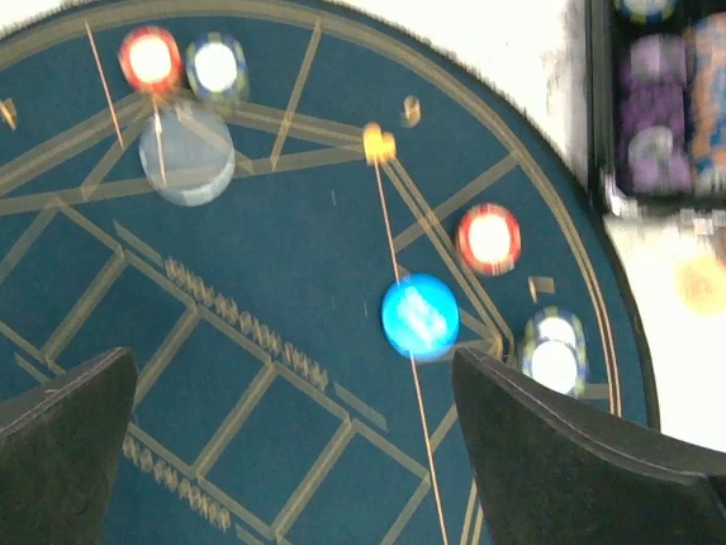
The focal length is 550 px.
I'm wondering whether the blue button near x=418, y=316 is less wide than 0.12 metres. Answer in JSON.
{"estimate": true}
